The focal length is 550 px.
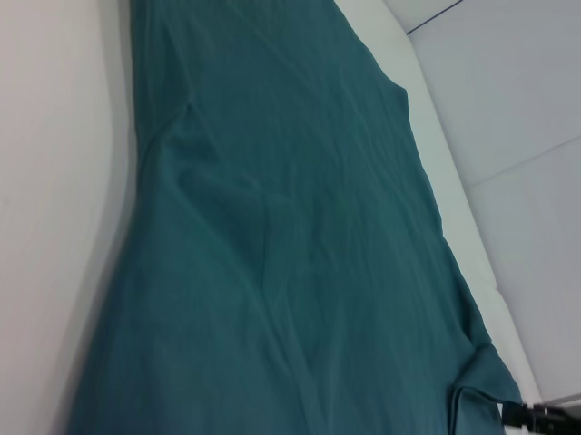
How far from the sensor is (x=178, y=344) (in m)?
0.23

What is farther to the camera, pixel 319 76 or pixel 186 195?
pixel 319 76

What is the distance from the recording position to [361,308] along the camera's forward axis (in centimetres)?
40.0

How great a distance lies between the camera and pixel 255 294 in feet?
0.96

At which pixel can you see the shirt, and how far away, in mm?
(290, 236), 352 mm

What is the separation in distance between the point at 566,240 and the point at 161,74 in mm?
745

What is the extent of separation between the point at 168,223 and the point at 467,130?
33.81 inches

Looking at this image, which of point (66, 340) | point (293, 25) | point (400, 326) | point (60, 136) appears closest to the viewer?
point (66, 340)

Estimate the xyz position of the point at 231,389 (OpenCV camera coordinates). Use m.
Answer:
(-0.023, 0.074, 0.244)

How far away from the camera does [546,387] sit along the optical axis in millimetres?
794

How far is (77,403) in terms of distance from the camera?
0.19 metres

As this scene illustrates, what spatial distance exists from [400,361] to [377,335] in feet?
0.11

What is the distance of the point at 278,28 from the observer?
503 mm

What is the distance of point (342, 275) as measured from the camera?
39.5cm

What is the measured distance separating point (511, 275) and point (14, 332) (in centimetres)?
82.6

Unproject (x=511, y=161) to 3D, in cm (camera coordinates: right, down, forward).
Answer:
(37.9, -9.9, 93.1)

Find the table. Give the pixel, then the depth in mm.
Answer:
(54, 181), 219 mm

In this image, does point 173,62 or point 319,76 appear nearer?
point 173,62

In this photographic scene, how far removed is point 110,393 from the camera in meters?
0.19
